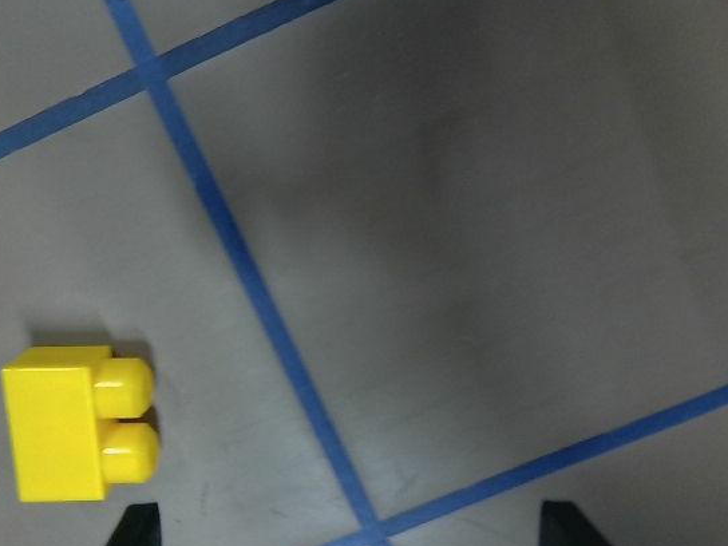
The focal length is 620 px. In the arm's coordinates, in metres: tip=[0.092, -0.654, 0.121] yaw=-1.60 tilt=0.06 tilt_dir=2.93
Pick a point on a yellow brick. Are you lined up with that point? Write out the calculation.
Yellow brick: pixel (74, 426)
Going straight down, the gripper lands at: (336, 363)
Gap right in the picture ≈ -0.112 m
Gap up in the picture ≈ -0.016 m
Picture right, in the arm's axes = (cos(yaw), sin(yaw)) = (cos(-1.60), sin(-1.60)) = (-0.029, -1.000)
Picture up, in the arm's axes = (-sin(yaw), cos(yaw)) = (1.000, -0.029)
Move = gap right × picture right + gap up × picture up = -0.112 × (-0.029, -1.000) + (-0.016) × (1.000, -0.029) = (-0.013, 0.112) m
New position = tip + move = (0.092, -0.654) + (-0.013, 0.112) = (0.079, -0.542) m
Length of the move = √((-0.013)² + 0.112²) = 0.113 m
Lined up (within 0.02 m)? 0.113 ≥ 0.02, so no
